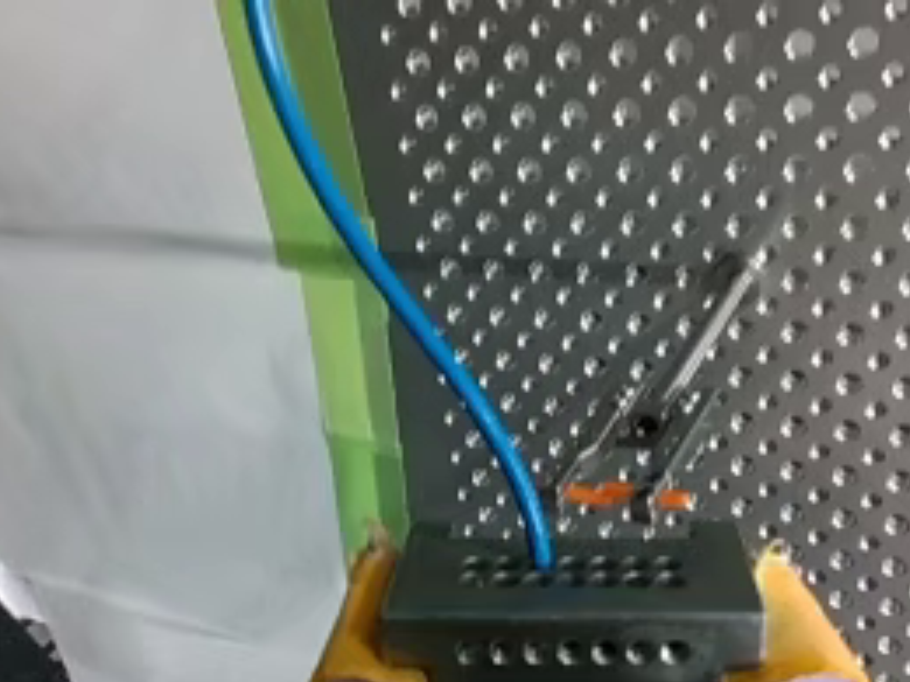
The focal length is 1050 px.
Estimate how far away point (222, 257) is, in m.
0.472
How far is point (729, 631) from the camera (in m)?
0.113
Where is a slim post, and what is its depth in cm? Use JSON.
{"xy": [656, 410], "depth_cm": 29.2}
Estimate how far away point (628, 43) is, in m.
0.363
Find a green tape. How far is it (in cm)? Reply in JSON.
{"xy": [341, 351], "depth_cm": 47.3}
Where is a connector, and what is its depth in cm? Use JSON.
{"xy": [579, 589], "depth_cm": 11.8}
